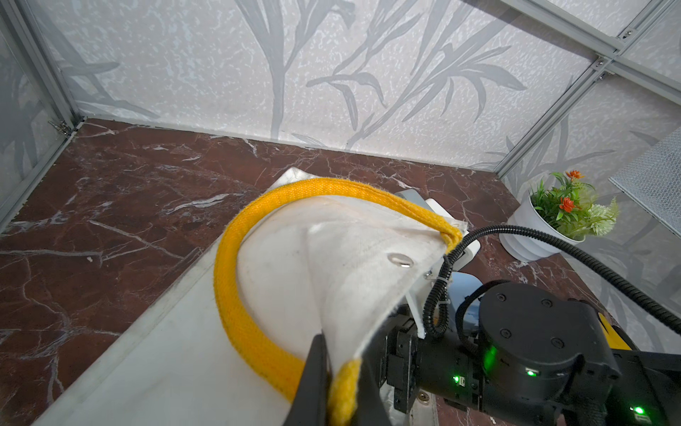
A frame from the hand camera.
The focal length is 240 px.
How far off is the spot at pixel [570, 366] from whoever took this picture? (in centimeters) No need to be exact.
14
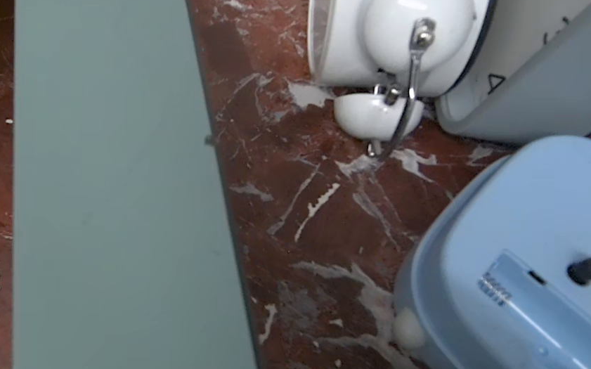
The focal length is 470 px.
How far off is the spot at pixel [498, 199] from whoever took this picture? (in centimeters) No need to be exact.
18
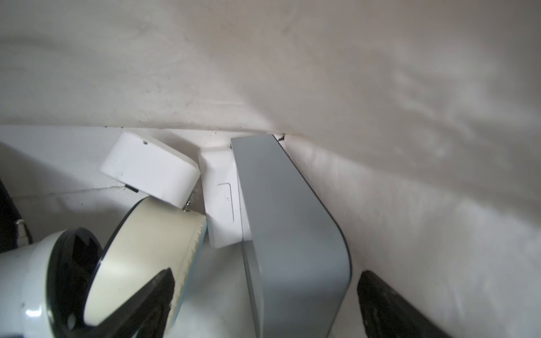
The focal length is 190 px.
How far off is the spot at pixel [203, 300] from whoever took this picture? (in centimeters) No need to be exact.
18
